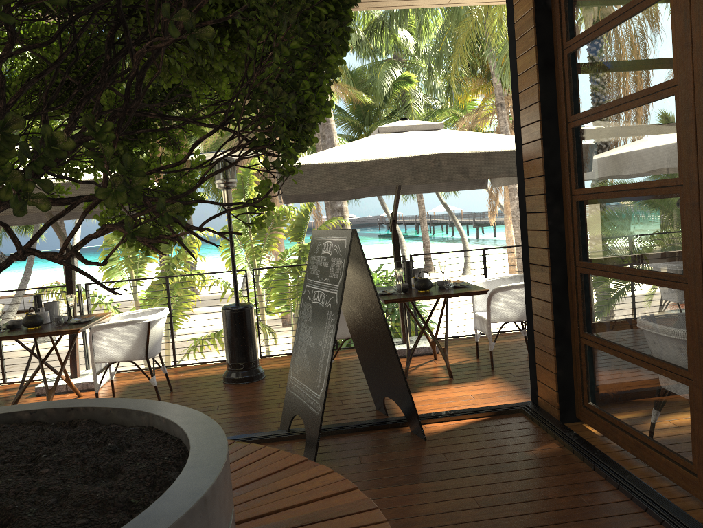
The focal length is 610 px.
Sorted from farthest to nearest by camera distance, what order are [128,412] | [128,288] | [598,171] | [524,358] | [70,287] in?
[128,288]
[70,287]
[524,358]
[598,171]
[128,412]

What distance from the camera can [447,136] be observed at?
16.6ft

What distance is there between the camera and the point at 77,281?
55.7 metres

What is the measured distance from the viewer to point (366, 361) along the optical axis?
440 cm

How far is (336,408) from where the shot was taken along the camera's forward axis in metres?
4.73

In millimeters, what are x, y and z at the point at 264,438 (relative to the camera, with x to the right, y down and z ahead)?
(-587, 1256, 4117)

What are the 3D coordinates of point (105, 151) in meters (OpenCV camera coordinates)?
(-0.34, -0.14, 0.85)

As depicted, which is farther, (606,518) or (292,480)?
(606,518)

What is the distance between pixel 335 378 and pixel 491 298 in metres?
1.59

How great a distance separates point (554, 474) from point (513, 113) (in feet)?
7.88

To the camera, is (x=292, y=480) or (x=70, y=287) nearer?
(x=292, y=480)

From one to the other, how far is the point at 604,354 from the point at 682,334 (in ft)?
2.54

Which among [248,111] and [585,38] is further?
[585,38]

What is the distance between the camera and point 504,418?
4.21 m

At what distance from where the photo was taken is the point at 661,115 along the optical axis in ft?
9.49

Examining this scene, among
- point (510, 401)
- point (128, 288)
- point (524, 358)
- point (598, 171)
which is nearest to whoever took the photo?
point (598, 171)

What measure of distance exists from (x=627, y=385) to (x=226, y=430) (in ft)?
8.88

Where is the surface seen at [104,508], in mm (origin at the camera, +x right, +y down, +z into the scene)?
(-596, 617, 1469)

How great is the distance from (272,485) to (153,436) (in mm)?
479

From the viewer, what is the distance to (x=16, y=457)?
1789mm

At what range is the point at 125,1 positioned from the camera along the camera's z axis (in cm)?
148

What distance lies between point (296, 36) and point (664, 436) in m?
2.93

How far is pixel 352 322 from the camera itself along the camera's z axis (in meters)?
4.38
